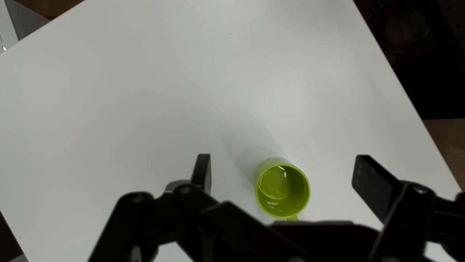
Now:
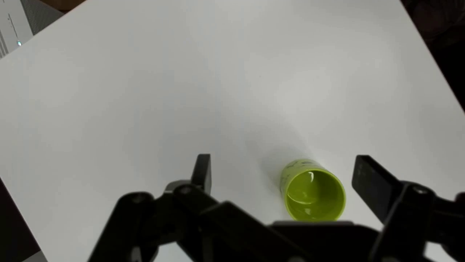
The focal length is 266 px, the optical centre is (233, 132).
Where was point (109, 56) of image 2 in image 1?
[93, 61]
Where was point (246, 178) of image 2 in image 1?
[223, 175]
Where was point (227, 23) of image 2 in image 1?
[205, 31]
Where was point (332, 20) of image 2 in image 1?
[300, 30]
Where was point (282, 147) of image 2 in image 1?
[256, 146]
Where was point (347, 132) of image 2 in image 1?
[315, 132]
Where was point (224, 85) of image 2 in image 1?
[202, 88]
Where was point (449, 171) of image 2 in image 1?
[405, 167]
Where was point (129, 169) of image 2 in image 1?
[111, 168]
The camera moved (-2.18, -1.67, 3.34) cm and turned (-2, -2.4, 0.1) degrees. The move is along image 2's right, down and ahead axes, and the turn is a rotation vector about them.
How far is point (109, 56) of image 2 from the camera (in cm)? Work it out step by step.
Same point in image 1: (93, 61)
Lens distortion: small
Corrected for the turn = (93, 61) rotated by (2, 2.4, -0.1) degrees = (106, 53)
Parallax in x = 106 - 109 = -3 px, too small to triangulate
Estimated depth: about 49.2 cm
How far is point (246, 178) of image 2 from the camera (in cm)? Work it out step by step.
Same point in image 1: (223, 175)
Lens distortion: small
Corrected for the turn = (223, 175) rotated by (2, 2.4, -0.1) degrees = (234, 166)
Parallax in x = 234 - 246 = -12 px
Pixels from centre = 234 - 233 = 1 px
Depth = (focal length * move right - pixels from centre * move ahead) / parallax = (266 * (-2.18) - 1 * 3.34) / (-12) = (-579.88 - 3.34) / (-12) = -583.22 / (-12) = 48.6 cm
